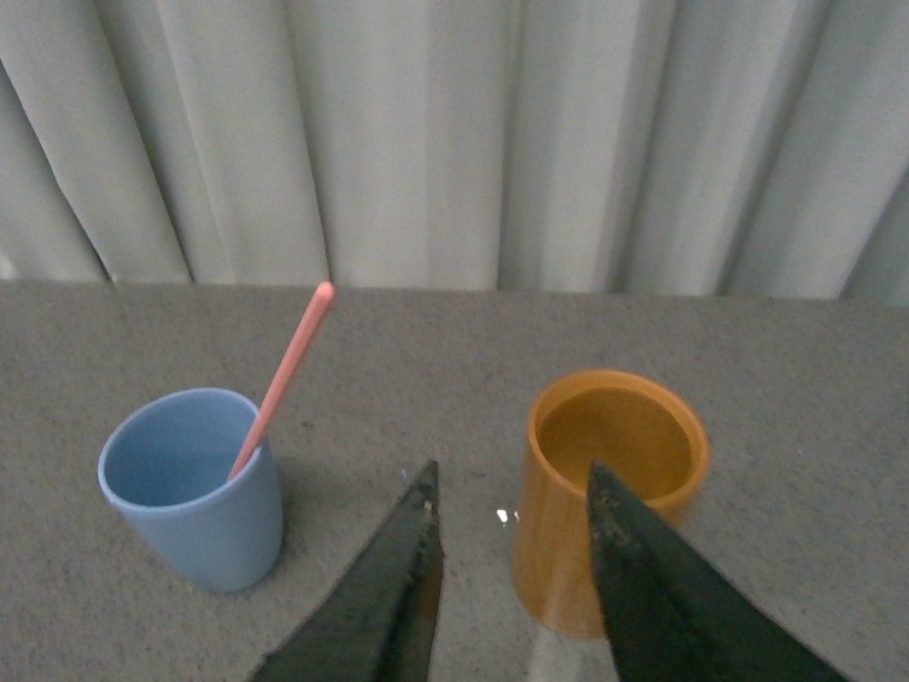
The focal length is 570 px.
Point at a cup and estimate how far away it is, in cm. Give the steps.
Location: (165, 462)
Endpoints: (162, 397), (225, 591)
Span in pixels = sqrt((225 - 162)^2 + (591 - 397)^2) = 204 px
Real span ≈ 11.7 cm
Distance from the camera = focal length * real span / span in pixels = 570 * 11.7 / 204 = 32.7 cm
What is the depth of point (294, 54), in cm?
46.7
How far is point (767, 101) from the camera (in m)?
0.459
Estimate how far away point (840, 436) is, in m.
0.428
